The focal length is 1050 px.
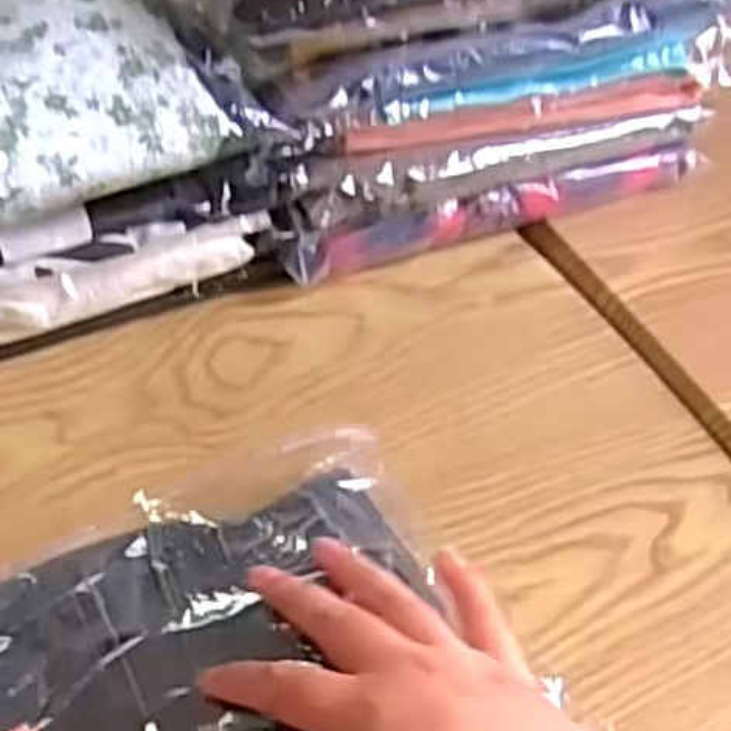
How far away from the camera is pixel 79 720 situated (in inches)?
14.85

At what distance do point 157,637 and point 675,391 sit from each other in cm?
30.0

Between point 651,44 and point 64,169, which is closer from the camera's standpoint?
point 64,169

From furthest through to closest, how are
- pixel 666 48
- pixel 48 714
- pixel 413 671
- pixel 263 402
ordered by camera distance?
pixel 666 48
pixel 263 402
pixel 48 714
pixel 413 671

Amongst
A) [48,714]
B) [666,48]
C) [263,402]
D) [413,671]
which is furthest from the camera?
[666,48]

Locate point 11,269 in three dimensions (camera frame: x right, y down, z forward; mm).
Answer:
(-170, -46, 496)

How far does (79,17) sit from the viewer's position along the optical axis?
19.79 inches

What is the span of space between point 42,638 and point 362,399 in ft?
0.680

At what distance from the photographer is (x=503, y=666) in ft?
1.179

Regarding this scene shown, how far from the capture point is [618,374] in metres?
0.561

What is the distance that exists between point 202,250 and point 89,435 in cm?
12.0

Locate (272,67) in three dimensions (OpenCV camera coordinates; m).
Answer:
(-0.048, -0.150, 0.537)

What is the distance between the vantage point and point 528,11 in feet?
1.814

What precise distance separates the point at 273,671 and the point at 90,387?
0.756 ft

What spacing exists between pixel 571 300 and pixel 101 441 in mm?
271

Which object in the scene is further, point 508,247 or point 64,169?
point 508,247

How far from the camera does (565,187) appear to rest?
0.630 m

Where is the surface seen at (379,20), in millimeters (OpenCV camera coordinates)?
(6, -166, 519)

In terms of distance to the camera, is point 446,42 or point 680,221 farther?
point 680,221

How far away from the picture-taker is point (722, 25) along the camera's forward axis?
0.602 m

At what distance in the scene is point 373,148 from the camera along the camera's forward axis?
0.565 metres

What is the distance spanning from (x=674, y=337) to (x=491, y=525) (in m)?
0.167

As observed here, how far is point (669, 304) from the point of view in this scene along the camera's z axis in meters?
0.590
